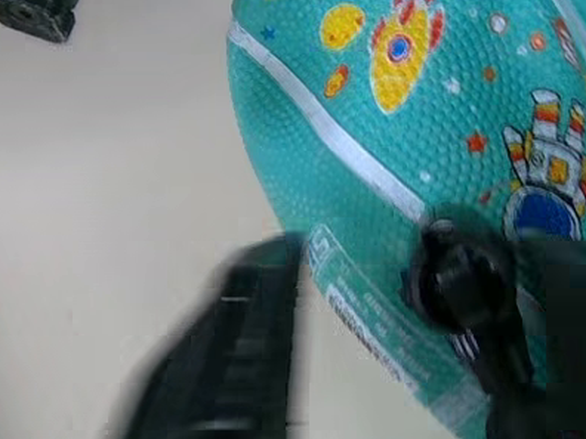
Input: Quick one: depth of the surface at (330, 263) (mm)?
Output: About 126 mm.
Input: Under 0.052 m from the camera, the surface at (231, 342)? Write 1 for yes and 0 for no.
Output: 0
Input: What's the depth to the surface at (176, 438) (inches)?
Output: The depth is 2.5 in.
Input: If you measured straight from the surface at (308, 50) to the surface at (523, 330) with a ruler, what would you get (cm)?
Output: Around 8.0 cm, point to point.
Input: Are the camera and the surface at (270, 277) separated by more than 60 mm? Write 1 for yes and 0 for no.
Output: 1
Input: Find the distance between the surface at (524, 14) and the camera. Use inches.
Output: 4.4 in.
